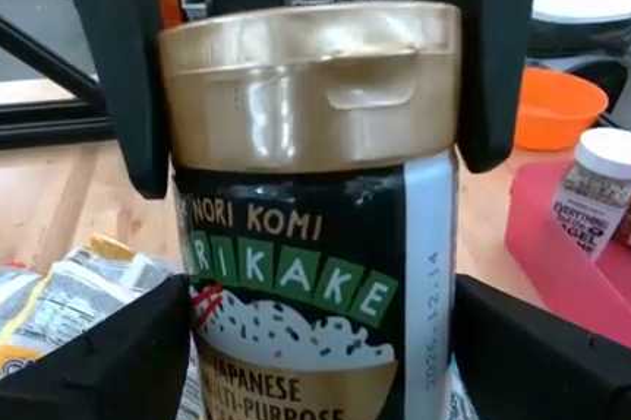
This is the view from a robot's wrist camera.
1. How wide is the gold cap from the gripper's point of view (millimetres)? Return JSON.
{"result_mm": 23}
2. From this vantage point, how far off is the gold cap (millimetres)? Return JSON.
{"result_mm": 68}
3. How long is it, the gold cap (millimetres)? Return JSON.
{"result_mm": 48}
